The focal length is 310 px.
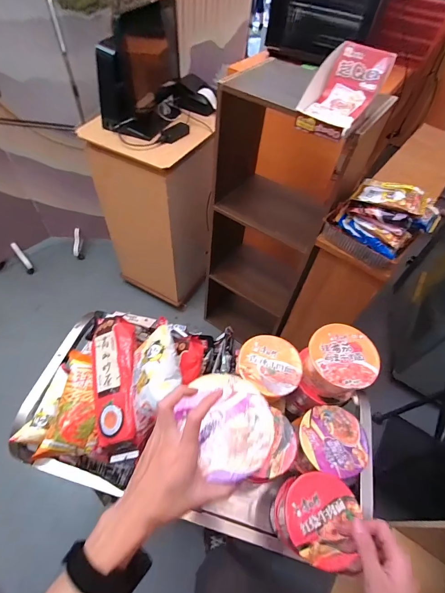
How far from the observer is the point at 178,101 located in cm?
118.9

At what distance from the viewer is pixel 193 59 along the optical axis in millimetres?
1266

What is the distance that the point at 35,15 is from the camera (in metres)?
1.051

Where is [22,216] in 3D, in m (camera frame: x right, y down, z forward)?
(-1.053, -0.424, 1.611)

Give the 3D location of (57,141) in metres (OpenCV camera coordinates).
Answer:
(-0.788, -0.744, 1.462)

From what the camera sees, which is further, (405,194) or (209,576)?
(209,576)

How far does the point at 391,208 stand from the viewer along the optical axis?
0.743 metres

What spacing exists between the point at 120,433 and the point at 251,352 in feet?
0.972

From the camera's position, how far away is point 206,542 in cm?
107.5

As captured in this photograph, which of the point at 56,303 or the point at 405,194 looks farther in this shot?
the point at 56,303

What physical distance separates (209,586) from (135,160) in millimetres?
1379

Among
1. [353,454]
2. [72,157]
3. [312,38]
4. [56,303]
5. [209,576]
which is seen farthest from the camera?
[56,303]

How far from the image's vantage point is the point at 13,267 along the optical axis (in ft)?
5.675

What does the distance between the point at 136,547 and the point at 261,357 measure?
0.393m

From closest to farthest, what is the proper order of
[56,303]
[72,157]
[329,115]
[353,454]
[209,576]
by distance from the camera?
[353,454] → [329,115] → [209,576] → [72,157] → [56,303]

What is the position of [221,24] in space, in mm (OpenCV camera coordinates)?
(-4, -1044, 1176)

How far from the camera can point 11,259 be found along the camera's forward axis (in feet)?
5.599

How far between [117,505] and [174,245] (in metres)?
1.089

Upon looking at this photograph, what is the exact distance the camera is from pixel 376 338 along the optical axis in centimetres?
165.1

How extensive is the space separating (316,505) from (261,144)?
1461 millimetres

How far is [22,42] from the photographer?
1117 millimetres

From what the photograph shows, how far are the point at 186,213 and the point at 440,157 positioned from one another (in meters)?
0.988

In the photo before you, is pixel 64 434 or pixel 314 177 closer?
pixel 64 434
